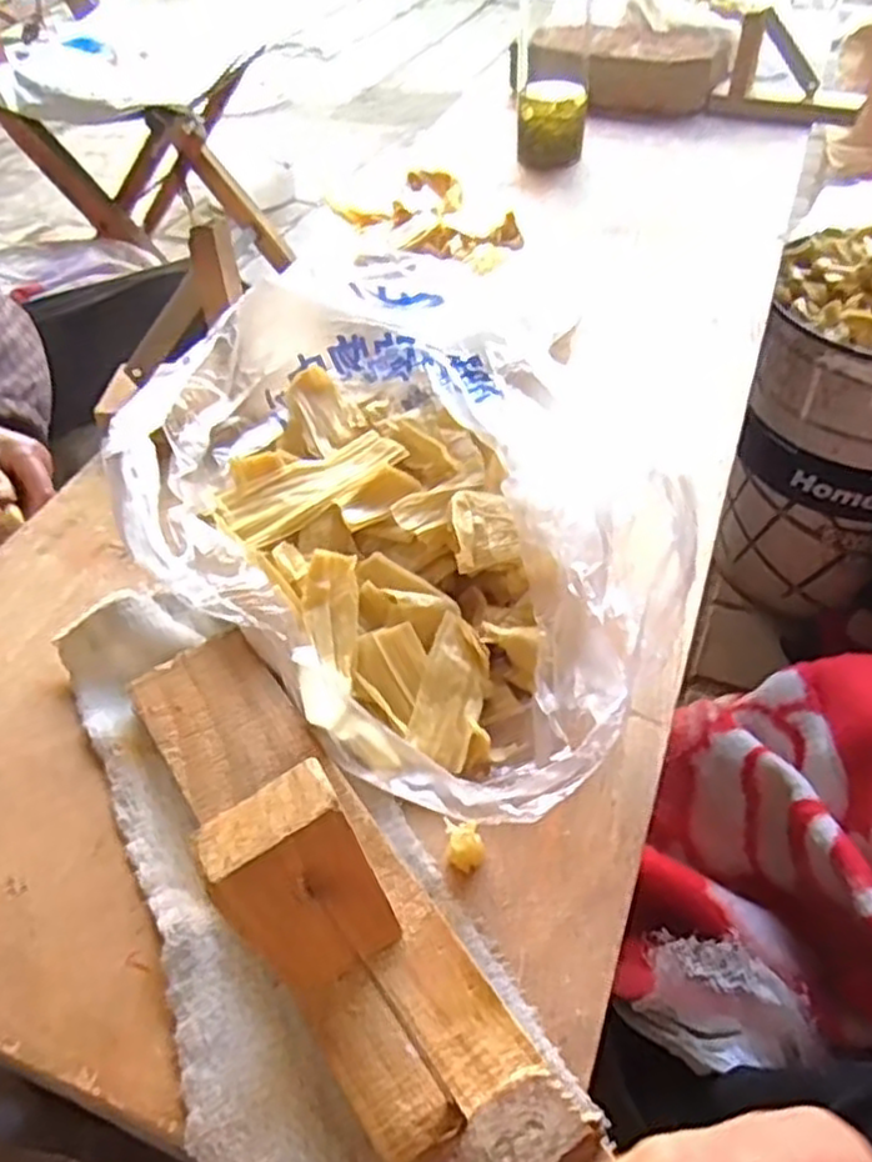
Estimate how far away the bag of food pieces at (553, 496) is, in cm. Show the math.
Endpoints: (159, 370), (587, 780)
Physical size: about 27.7 cm
Apparent size = sqrt((587 - 159)^2 + (780 - 370)^2) = 593 px
Focal length: about 850 px
Depth = focal length * physical size / apparent size = 850 * 27.7 / 593 = 39.7 cm
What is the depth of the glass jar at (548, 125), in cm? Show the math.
Endpoints: (552, 79), (552, 170)
Physical size: about 9.0 cm
Apparent size = 170 - 79 = 91 px
Depth = focal length * physical size / apparent size = 850 * 9.0 / 91 = 84.1 cm
